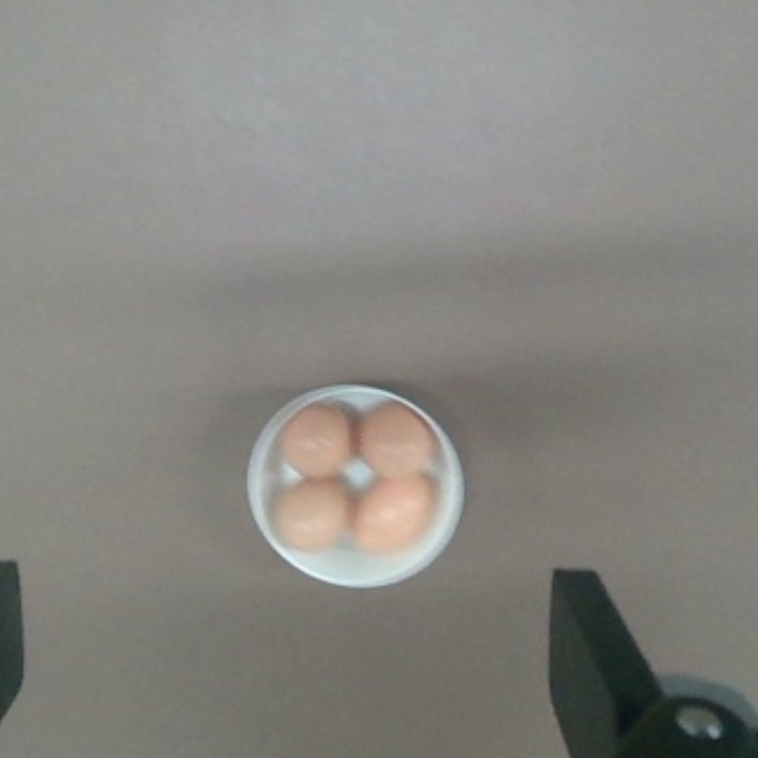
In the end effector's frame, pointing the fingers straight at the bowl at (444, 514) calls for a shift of 6.6 centimeters to the right and 12.6 centimeters down.
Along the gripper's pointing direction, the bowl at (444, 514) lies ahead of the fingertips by 34.4 centimeters.
